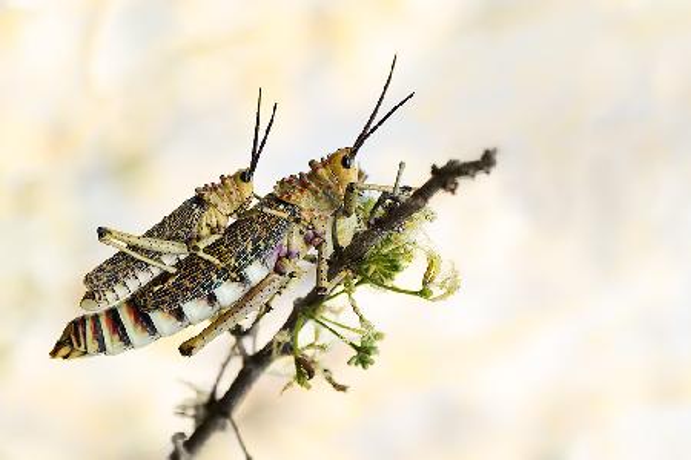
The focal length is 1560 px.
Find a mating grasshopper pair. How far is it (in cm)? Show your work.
Position in the image: (220, 252)
Edges: (51, 353), (410, 95)
Size in the image = sqrt((410 - 51)**2 + (353 - 95)**2) = 442 px
True size ~ 8.0 cm
Distance = focal length * true size / size in the image = 1560 * 8.0 / 442 = 28.2 cm
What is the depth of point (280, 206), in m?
0.289
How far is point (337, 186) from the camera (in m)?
0.282
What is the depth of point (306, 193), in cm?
28.6
